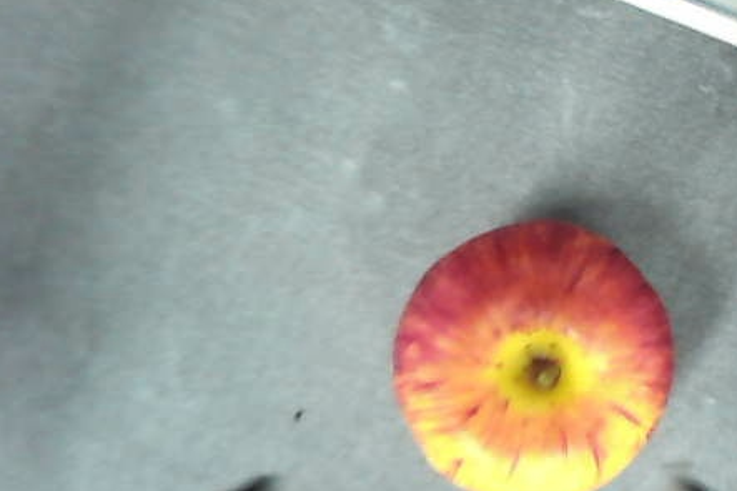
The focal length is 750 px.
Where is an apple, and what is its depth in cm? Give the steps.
Location: (534, 355)
Edges: (409, 426), (659, 301)
Apparent span = sqrt((659 - 409)**2 + (426 - 301)**2) = 280 px
True span ~ 6.9 cm
Distance = focal length * true span / apparent span = 750 * 6.9 / 280 = 18.5 cm
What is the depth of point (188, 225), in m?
0.25
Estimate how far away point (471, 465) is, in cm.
18.3
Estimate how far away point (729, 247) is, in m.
0.23
